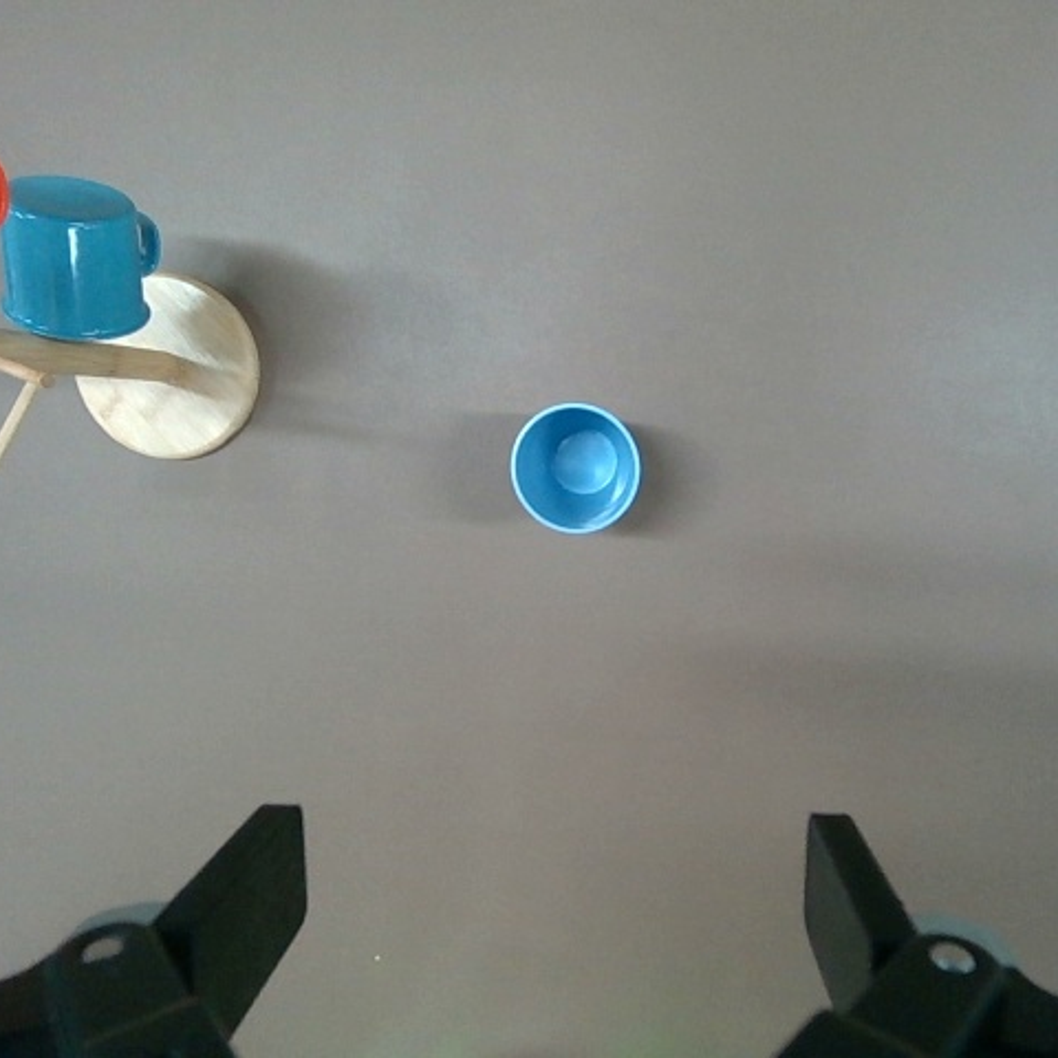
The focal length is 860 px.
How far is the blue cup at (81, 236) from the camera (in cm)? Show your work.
Physical size ≈ 8.8 cm
Edge pixels: (81, 179), (81, 338)
Size in pixels = 338 − 179 = 159 px
Depth = focal length × physical size / size in pixels = 860 × 8.8 / 159 = 47.6 cm
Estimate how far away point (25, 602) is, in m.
0.646
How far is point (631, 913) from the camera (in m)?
0.672
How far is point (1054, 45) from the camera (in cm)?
57.6
